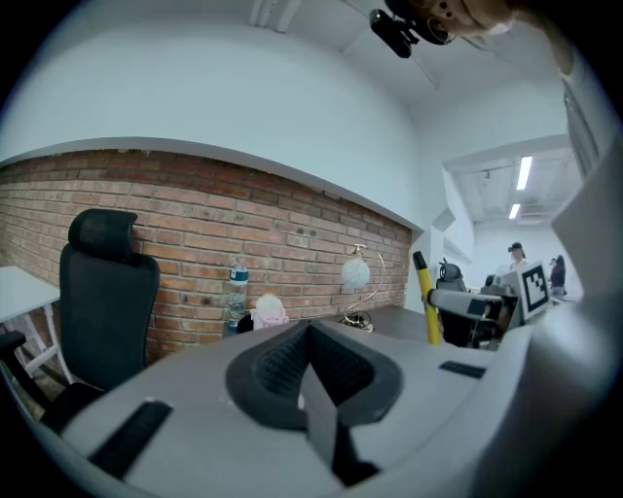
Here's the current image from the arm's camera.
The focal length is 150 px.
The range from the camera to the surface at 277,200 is 656 mm.
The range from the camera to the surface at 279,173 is 593 mm.
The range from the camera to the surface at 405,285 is 1192 mm.
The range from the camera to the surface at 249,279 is 596 mm.
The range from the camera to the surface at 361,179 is 728 mm.
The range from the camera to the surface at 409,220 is 973 mm.
